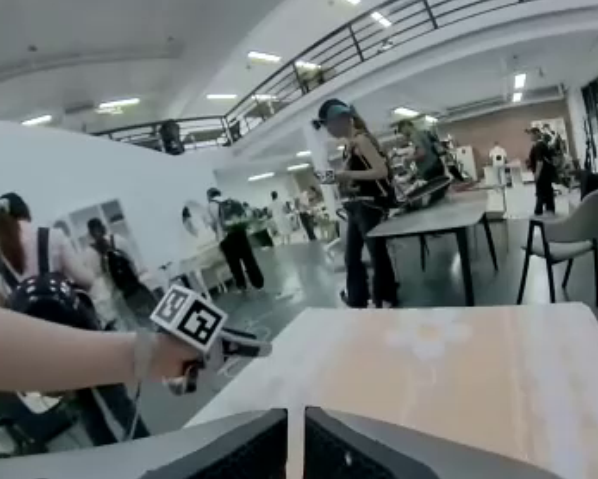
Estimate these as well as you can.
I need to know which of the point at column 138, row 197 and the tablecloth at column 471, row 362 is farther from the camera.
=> The point at column 138, row 197.
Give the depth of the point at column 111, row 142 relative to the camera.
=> 300.0 centimetres.
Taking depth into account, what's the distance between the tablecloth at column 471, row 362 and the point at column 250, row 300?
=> 295.4 centimetres.
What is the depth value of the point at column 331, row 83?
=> 393.2 centimetres.
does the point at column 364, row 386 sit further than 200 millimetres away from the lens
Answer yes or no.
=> Yes.
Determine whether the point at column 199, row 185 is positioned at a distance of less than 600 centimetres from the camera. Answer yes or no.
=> Yes.
